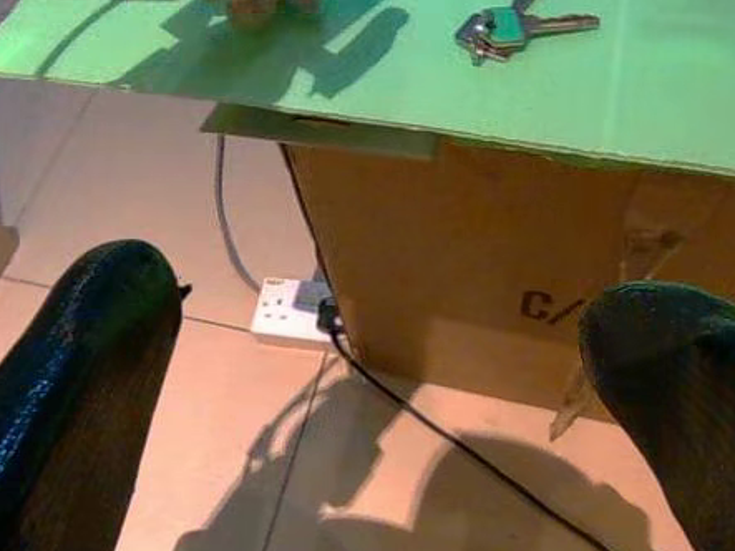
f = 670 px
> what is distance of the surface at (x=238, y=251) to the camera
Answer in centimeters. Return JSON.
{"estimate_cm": 92.4}
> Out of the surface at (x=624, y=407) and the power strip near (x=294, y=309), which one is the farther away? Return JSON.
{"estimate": "power strip near (x=294, y=309)"}
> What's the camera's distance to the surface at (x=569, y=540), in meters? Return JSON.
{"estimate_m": 0.712}
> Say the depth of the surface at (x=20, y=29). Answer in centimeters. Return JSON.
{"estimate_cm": 33.4}
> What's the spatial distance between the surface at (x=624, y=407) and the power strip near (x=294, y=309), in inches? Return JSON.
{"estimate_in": 30.3}
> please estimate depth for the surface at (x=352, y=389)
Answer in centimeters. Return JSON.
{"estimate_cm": 81.8}
